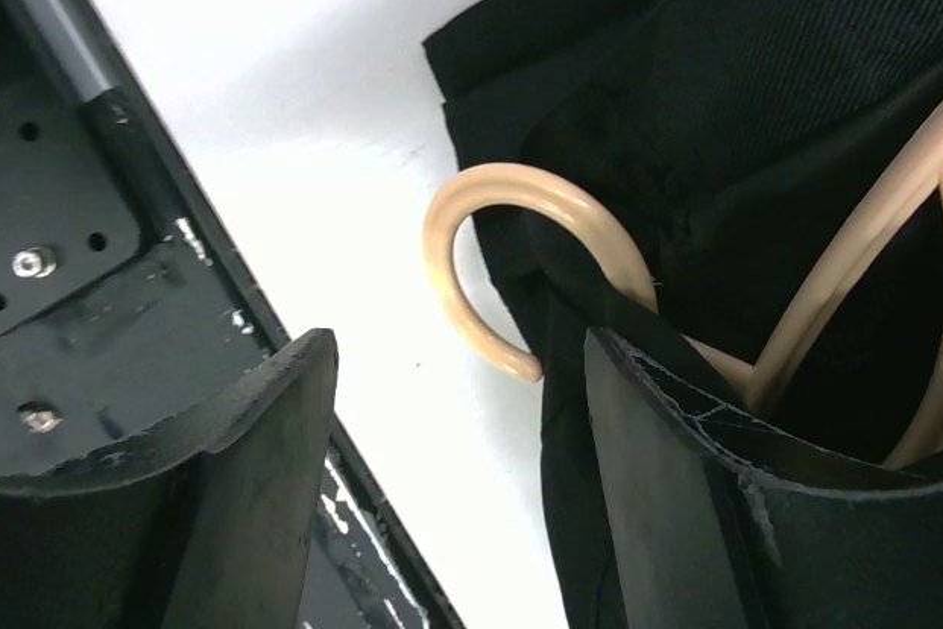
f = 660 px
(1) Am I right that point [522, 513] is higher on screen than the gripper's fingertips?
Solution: no
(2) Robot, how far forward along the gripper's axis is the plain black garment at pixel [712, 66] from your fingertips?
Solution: 4.0cm
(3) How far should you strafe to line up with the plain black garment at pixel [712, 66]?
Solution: right: 5.4cm
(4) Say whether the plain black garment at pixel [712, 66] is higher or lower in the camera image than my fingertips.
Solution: higher
